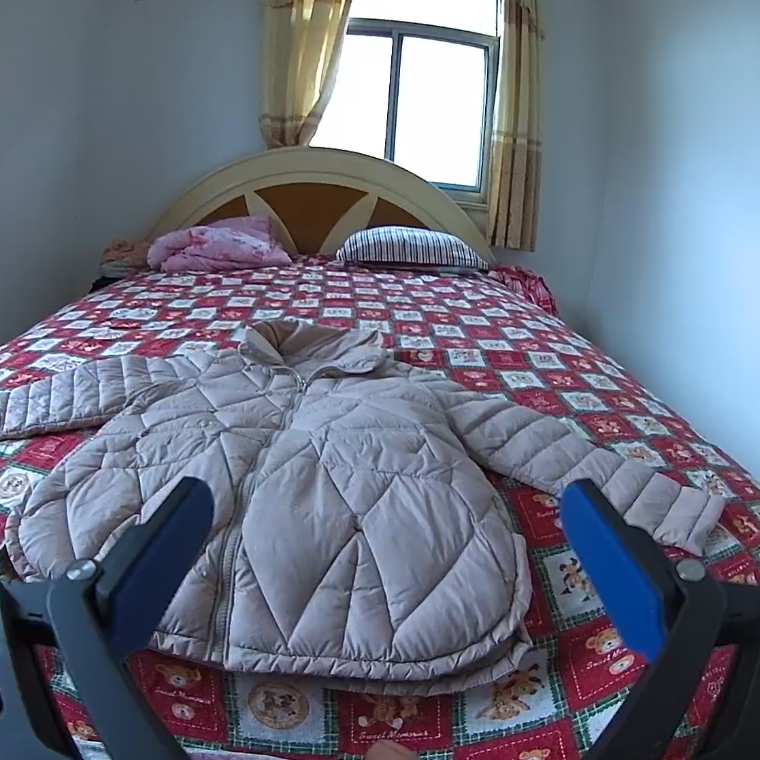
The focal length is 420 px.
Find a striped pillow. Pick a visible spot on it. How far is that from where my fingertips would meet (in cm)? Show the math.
Where the fingertips would meet: at (386, 476), depth ~ 12.9 cm
Striped pillow: at (420, 247), depth ~ 167.5 cm
Ahead = object depth - fingertip depth = 167.5 - 12.9 = 154.6 cm
Right of the fingertips ~ 15.5 cm
Down from the fingertips ~ -50.9 cm
Distance = sqrt(ahead**2 + right**2 + down**2) = sqrt(154.6**2 + 15.5**2 + (-50.9)**2) = 163.5 cm
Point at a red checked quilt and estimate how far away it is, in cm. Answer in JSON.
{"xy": [481, 330], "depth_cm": 103.0}
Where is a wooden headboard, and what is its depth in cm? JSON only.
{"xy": [318, 194], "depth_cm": 187.9}
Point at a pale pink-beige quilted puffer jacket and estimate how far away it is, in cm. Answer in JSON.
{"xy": [363, 557], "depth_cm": 26.3}
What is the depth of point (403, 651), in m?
0.217
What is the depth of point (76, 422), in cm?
45.9
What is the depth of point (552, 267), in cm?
212.8
